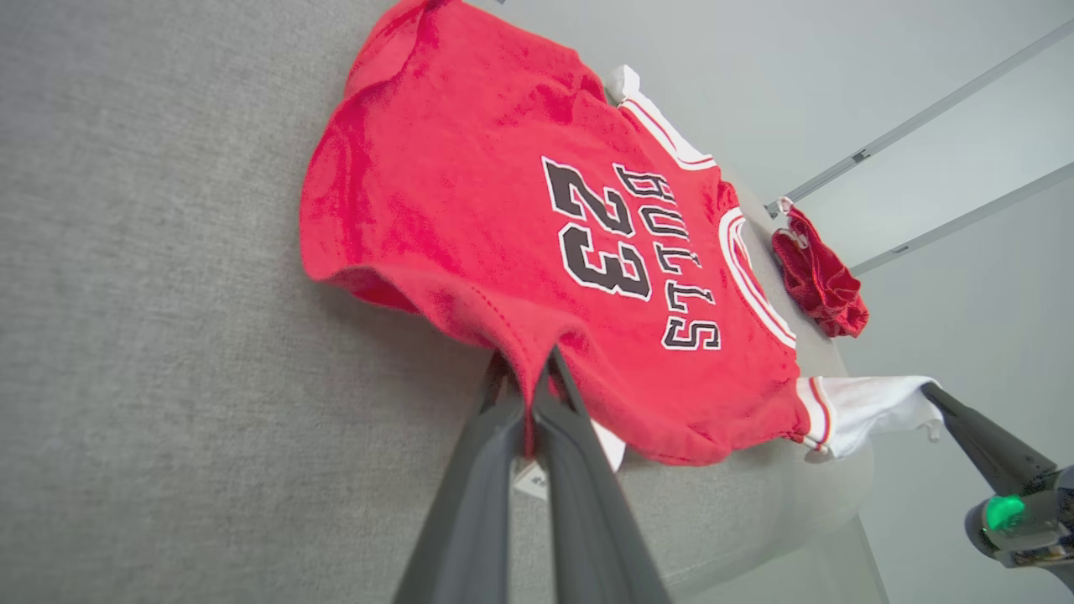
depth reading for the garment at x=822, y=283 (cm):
47.6
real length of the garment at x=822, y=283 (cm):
17.3
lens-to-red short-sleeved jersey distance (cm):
23.3
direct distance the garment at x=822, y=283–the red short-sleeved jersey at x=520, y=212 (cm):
42.2
